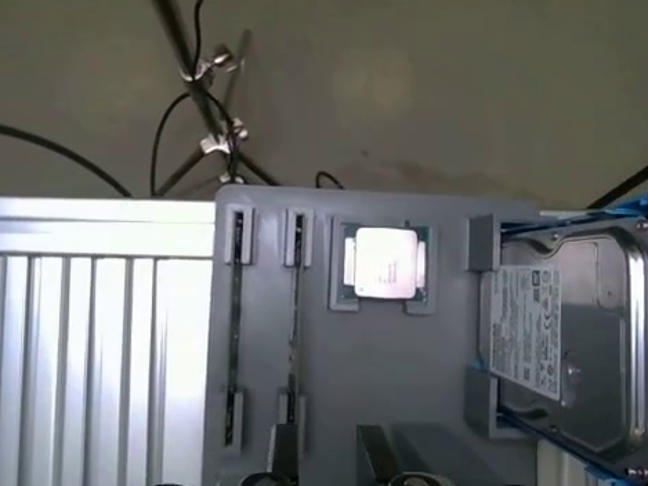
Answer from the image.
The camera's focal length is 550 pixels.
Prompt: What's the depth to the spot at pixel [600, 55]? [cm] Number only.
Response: 131.7

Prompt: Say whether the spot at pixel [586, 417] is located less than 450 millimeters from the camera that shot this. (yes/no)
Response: Yes

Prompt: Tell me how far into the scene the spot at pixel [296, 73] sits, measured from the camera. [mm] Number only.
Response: 1236

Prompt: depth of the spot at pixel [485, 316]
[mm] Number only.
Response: 335

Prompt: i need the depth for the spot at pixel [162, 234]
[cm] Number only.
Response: 34.2

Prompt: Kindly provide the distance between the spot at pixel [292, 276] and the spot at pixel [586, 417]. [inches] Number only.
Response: 6.9

